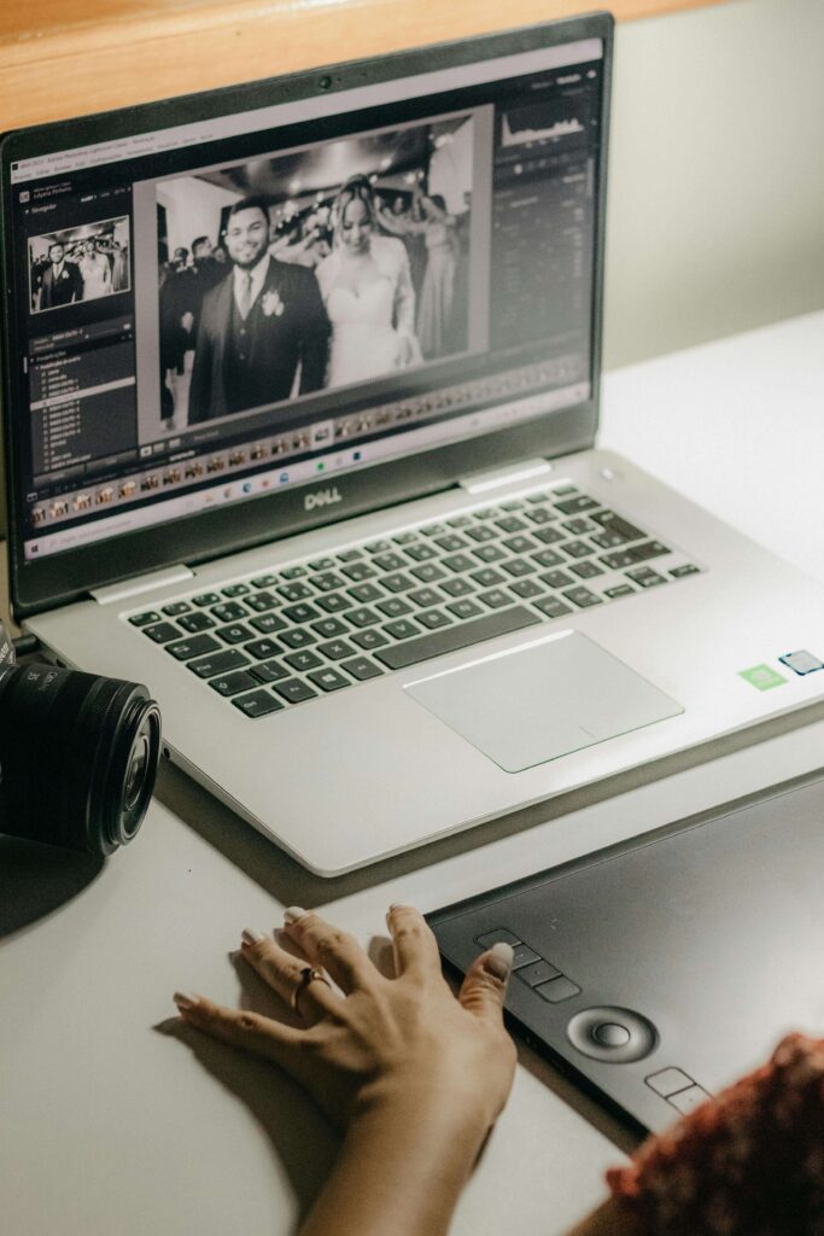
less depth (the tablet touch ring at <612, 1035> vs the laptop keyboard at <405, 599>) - the tablet touch ring
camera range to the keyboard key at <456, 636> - 50.3in
